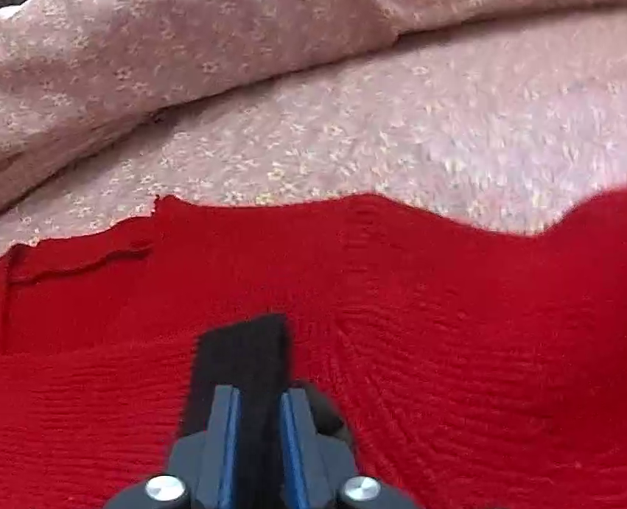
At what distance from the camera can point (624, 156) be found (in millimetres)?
208

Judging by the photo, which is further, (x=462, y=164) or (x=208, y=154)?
(x=208, y=154)

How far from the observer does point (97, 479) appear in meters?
0.13

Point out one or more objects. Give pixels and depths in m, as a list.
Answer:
- sweater (494,357): 0.124 m

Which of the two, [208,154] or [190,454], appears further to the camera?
[208,154]

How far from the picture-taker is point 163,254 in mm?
243

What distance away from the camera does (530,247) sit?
15.2cm

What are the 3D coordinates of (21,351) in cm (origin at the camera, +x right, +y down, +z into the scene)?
(-17.3, 5.6, 22.4)

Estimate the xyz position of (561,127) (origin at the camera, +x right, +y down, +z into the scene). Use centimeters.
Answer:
(15.2, -7.8, 23.8)

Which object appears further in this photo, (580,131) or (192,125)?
(192,125)

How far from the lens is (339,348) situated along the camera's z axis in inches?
5.88

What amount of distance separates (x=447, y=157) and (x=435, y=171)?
0.047 ft

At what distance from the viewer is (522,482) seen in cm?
10.7

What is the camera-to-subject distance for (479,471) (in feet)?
0.35

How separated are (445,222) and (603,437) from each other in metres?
0.11

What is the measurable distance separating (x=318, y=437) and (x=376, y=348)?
0.182ft

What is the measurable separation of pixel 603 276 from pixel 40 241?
34.8 cm

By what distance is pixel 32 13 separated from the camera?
0.966 feet
